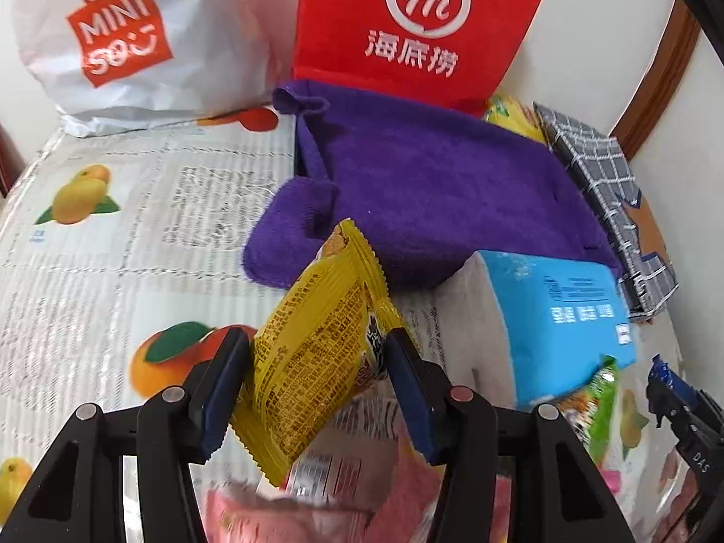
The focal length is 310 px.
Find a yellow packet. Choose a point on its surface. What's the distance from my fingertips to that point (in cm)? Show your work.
Where the fingertips would meet: pixel (316, 336), depth ≈ 13.1 cm
Yellow packet: pixel (317, 352), depth ≈ 9.0 cm
Ahead = object depth - fingertip depth = 9.0 - 13.1 = -4.1 cm
Right of the fingertips ≈ 0.0 cm
Down from the fingertips ≈ -0.6 cm
Total distance = √(ahead² + right² + down²) = √((-4.1)² + 0.0² + (-0.6)²) = 4.1 cm
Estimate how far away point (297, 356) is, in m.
0.088
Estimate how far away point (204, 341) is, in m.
0.157
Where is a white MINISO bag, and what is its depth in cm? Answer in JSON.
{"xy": [135, 24], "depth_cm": 16.4}
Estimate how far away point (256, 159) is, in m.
0.247
